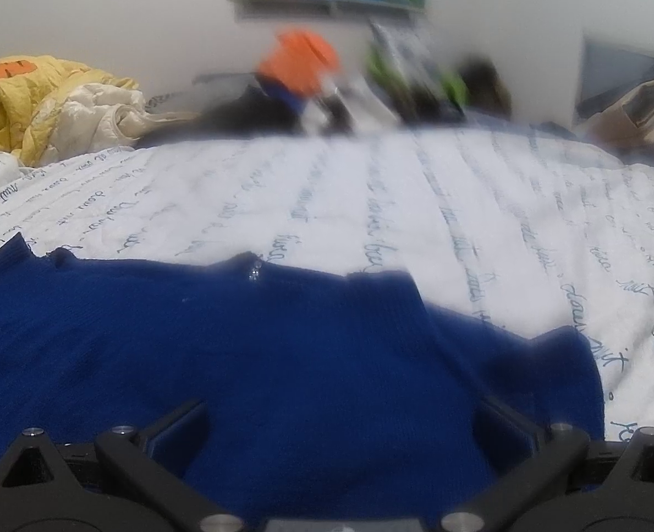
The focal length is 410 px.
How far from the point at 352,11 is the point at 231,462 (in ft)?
8.327

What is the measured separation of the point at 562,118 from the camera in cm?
206.7

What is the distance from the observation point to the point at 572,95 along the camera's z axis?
1.964 metres

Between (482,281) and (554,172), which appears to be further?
(554,172)

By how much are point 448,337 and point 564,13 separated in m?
2.626

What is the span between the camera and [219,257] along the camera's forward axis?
0.924ft

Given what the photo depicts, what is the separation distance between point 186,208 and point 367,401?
0.285m

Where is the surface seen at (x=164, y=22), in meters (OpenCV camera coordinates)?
(-0.846, -1.284, 1.752)

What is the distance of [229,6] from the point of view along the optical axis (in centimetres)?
185.1

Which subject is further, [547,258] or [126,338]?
[547,258]

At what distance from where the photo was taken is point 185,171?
1.611ft

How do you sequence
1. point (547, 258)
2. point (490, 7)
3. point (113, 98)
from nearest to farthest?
1. point (547, 258)
2. point (113, 98)
3. point (490, 7)

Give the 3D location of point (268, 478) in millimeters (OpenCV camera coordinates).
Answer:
(-21, 73, 128)

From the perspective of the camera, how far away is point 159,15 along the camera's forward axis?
1.726 m

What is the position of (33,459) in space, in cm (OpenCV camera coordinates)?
(-6.6, 4.0, 6.6)

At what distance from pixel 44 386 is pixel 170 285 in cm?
10.3

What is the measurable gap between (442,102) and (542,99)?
1.748 metres

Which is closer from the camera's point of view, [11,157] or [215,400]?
[215,400]

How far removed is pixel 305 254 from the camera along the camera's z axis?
28.5cm

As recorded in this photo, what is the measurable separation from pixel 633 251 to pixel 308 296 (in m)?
0.304

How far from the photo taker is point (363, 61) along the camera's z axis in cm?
227.6

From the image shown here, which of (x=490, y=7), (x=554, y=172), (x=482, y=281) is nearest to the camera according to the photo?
(x=482, y=281)

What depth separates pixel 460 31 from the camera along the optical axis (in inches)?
94.60
